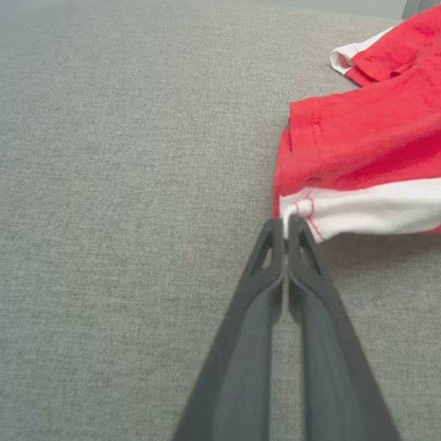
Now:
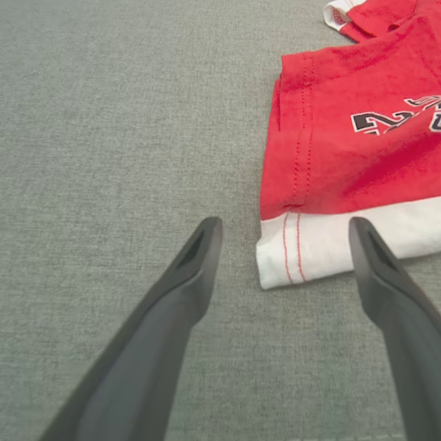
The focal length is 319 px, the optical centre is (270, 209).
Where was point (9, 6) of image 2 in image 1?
[34, 38]
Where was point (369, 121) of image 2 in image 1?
hidden
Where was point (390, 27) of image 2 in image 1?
[392, 73]
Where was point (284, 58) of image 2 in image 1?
[292, 103]
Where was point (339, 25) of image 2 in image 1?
[344, 69]
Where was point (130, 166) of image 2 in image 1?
[148, 201]
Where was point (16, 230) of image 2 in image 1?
[40, 260]
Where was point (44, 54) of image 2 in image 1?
[68, 89]
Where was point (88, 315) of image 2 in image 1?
[107, 345]
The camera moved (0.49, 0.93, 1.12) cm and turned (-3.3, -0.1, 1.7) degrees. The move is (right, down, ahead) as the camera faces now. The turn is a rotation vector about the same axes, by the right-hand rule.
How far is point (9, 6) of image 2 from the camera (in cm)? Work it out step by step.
Match in image 1: (34, 38)
Lens distortion: too large to triangulate
Depth by eye ≈ 26.3 cm
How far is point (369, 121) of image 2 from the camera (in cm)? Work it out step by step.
Match in image 1: hidden, so can't triangulate
Depth by eye ≈ 16.9 cm
